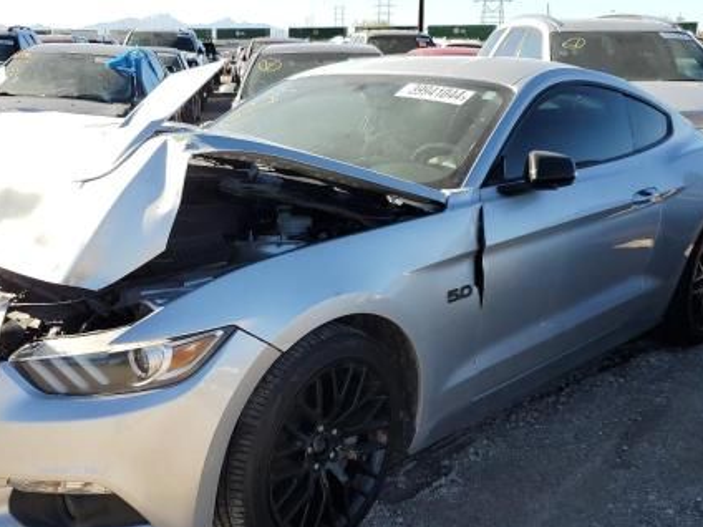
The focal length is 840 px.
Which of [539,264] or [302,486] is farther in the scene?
[539,264]

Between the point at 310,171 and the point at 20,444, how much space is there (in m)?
1.26

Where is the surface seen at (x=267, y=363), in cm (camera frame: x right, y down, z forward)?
(-24, 29, 238)

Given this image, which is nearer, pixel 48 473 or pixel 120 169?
pixel 48 473

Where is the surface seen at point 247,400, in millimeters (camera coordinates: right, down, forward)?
(-294, 388, 2355)

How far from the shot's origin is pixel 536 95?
367cm

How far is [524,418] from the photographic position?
3.91m

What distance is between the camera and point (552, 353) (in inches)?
144

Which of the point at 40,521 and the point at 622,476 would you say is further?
the point at 622,476

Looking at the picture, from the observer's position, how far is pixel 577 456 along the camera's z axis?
359 cm

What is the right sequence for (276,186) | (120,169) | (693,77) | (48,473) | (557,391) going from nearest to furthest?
(48,473) < (120,169) < (276,186) < (557,391) < (693,77)

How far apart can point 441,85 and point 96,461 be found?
2328mm

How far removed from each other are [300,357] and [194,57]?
1877 cm

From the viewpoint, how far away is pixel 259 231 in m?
3.12

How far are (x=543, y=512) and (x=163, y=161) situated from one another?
74.5 inches

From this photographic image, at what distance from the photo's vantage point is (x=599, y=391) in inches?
167

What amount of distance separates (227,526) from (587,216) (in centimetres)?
211

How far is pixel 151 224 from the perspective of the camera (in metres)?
2.40

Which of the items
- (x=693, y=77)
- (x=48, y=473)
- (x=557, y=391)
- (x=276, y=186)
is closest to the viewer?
(x=48, y=473)

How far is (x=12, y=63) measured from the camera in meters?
9.51

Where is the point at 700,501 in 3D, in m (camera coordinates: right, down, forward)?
(1.34, 0.92, 3.30)

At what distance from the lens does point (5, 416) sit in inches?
85.0

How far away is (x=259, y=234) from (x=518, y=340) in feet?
3.73
